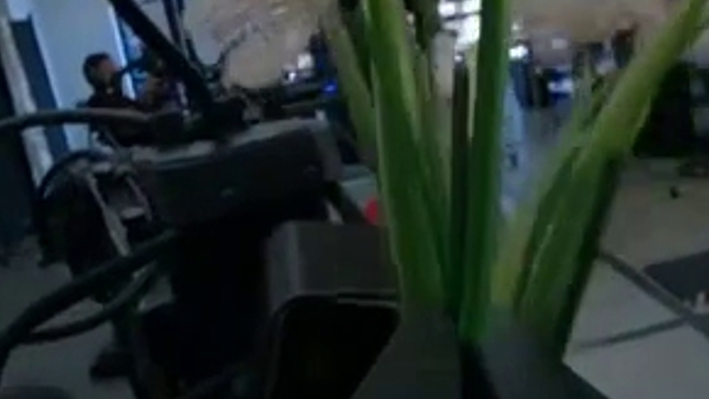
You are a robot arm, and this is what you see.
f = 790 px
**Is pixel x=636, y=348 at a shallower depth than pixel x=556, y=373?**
no

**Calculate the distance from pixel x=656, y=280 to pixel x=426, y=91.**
approx. 3297 mm

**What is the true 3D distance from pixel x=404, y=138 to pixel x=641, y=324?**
approx. 2967 mm

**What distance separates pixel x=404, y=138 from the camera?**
approx. 117 mm

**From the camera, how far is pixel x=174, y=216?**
approx. 246 mm

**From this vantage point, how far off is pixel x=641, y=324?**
approx. 2858 mm

